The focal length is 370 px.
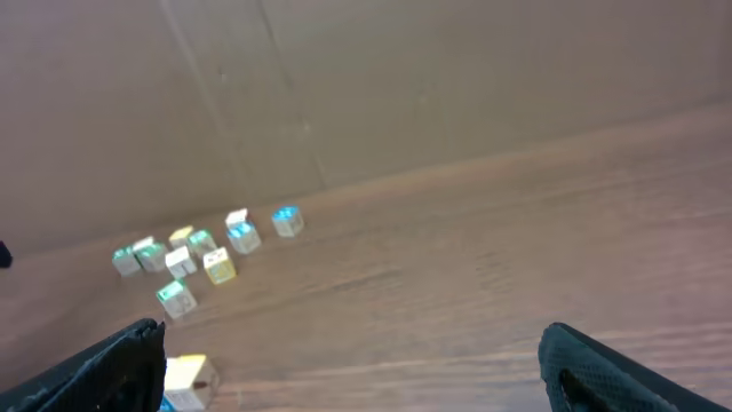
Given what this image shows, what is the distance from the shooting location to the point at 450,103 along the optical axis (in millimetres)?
564

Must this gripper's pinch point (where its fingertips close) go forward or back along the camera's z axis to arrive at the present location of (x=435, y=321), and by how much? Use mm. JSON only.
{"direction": "forward", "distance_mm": 231}

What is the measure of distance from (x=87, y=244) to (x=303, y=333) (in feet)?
2.09

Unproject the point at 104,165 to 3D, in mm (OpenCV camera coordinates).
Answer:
(-476, -72, 679)

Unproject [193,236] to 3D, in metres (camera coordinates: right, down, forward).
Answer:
(-0.250, 0.047, 0.548)

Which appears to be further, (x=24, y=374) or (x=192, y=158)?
(x=192, y=158)

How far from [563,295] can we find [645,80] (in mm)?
409

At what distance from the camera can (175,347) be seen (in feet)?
1.28

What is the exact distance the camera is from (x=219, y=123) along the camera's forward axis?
2.011ft

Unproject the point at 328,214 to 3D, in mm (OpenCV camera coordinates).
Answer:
(-51, 16, 564)

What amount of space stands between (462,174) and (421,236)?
16.2 cm

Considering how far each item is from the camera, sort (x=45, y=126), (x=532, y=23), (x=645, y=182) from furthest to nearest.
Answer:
1. (x=45, y=126)
2. (x=532, y=23)
3. (x=645, y=182)

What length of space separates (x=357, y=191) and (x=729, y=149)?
47.1 centimetres

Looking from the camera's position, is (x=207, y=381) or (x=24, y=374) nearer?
(x=207, y=381)

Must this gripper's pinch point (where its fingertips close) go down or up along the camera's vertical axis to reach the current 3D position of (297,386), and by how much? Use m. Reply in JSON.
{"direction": "down", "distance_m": 0.115}

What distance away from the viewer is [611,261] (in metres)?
0.33

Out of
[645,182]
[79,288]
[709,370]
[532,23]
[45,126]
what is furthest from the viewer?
[45,126]

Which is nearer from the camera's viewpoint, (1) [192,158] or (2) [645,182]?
(2) [645,182]

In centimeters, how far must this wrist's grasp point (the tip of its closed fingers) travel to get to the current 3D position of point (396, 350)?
23.3

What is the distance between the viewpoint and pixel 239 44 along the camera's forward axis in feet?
1.80

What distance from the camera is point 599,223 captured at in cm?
37.7

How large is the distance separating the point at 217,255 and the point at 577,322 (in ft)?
1.32

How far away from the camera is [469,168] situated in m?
0.57

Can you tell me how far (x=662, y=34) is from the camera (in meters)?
0.50

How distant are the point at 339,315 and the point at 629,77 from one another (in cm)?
52.4

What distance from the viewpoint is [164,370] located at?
0.297 feet

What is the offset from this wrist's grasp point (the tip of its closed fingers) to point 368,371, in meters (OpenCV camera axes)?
(0.005, 0.100, 0.204)
